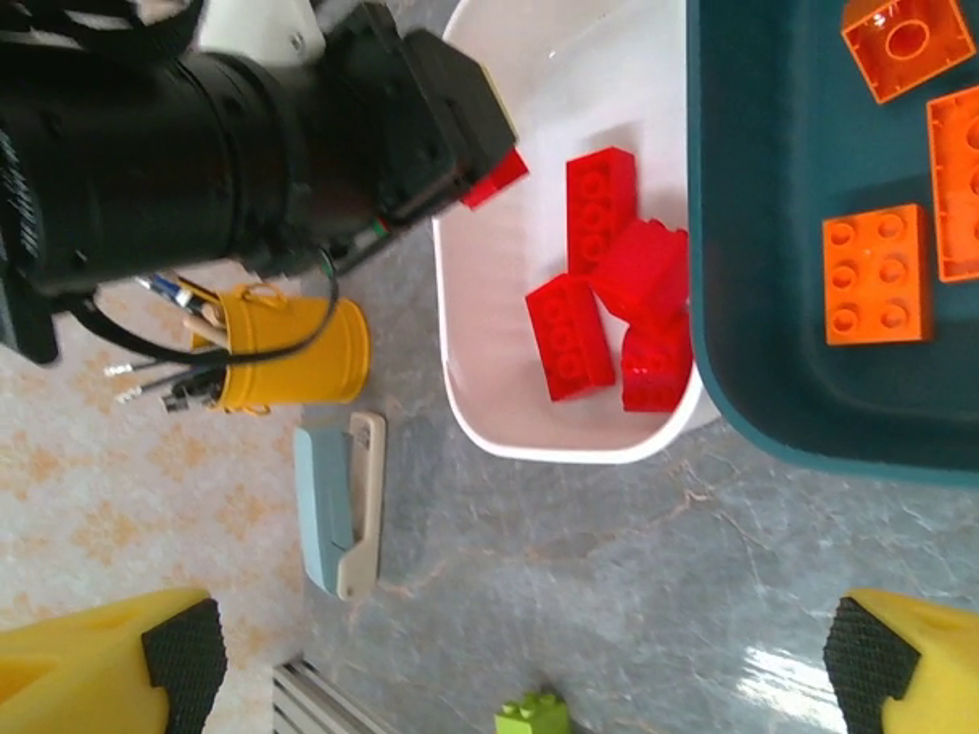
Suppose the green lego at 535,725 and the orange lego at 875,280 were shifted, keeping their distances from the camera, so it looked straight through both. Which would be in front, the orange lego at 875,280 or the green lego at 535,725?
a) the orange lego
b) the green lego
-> a
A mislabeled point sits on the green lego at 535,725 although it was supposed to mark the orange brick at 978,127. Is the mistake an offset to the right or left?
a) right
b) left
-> b
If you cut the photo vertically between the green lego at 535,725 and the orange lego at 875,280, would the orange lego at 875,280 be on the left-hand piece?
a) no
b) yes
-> a
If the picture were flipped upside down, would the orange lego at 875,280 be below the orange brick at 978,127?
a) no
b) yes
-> a
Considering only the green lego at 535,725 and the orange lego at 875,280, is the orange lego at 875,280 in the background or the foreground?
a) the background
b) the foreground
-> b
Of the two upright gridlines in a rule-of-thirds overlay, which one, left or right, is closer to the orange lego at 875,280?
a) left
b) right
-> b
